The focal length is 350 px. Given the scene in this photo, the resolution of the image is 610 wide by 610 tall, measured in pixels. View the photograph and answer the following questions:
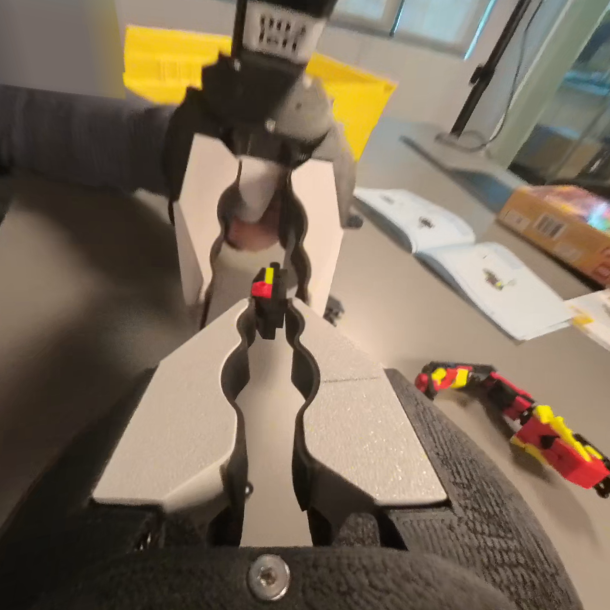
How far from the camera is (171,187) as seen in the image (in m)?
0.165

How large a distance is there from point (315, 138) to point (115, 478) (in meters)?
0.188

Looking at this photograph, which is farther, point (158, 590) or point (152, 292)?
point (152, 292)

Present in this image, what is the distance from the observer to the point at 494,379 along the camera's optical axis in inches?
9.84

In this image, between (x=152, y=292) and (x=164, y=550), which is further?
(x=152, y=292)

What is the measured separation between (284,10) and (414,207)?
0.319 meters

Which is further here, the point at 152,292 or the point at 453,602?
the point at 152,292

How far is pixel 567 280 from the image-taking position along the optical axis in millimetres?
431

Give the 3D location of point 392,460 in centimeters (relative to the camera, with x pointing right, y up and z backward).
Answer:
(1.7, -3.2, -7.1)

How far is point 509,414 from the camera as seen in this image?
238 mm

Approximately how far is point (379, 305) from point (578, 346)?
0.600 feet

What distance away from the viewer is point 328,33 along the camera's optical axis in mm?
2669

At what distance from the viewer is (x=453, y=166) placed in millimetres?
675

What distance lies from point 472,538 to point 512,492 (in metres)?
0.014

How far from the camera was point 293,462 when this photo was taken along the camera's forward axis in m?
0.175

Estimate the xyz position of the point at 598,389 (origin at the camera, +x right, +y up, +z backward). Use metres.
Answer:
(0.227, -0.068, -0.294)

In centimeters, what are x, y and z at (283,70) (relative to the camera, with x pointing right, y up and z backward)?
(-1.4, 13.0, -20.8)

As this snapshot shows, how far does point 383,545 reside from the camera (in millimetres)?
61

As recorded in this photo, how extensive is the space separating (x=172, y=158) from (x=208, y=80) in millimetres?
51

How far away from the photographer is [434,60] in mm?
3037

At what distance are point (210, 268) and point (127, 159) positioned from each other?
204 mm
